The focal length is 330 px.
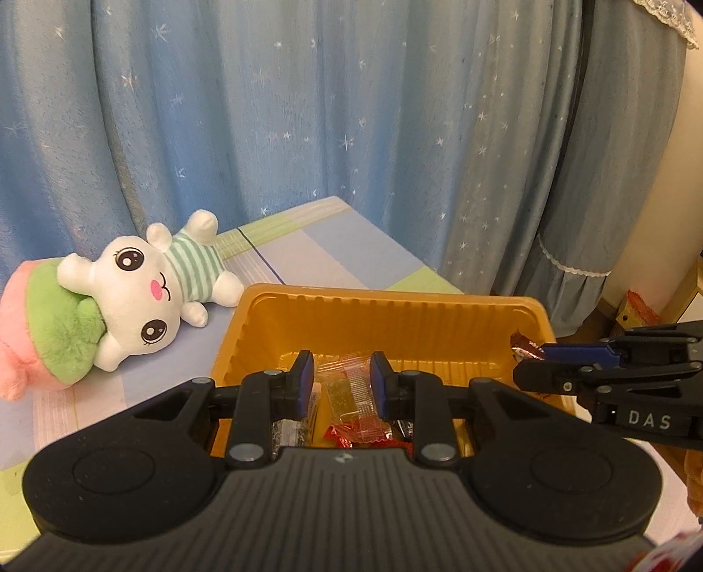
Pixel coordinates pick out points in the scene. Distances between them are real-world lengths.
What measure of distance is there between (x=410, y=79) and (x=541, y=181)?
2.188ft

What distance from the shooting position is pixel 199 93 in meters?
0.43

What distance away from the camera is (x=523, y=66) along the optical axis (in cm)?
71.7

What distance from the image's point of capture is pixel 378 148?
2.278ft

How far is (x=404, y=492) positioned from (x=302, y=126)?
1.750 feet

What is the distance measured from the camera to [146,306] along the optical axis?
274 mm

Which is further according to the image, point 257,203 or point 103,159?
point 257,203

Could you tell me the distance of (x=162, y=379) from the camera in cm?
28.7

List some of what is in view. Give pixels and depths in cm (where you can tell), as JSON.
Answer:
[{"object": "white plush bunny", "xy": [145, 291], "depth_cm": 27.3}, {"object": "blue star-patterned curtain", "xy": [308, 110], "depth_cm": 47.9}, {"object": "clear-and-red wrapped snack", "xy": [352, 392]}, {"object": "candy", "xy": [525, 346], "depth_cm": 17.3}, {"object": "golden plastic tray", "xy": [387, 304], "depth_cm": 27.6}]

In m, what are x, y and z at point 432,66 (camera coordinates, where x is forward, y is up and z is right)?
(0.550, 0.433, 0.183)

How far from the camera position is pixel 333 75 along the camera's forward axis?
536 millimetres

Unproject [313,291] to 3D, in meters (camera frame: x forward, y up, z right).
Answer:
(0.285, -0.011, -0.026)

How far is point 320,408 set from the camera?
10.57 inches

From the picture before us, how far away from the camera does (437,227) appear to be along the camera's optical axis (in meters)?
0.80

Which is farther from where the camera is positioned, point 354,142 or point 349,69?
point 354,142

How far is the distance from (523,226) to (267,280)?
106.5 centimetres

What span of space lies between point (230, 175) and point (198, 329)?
0.30m

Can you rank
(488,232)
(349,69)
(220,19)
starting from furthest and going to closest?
(488,232) > (349,69) > (220,19)
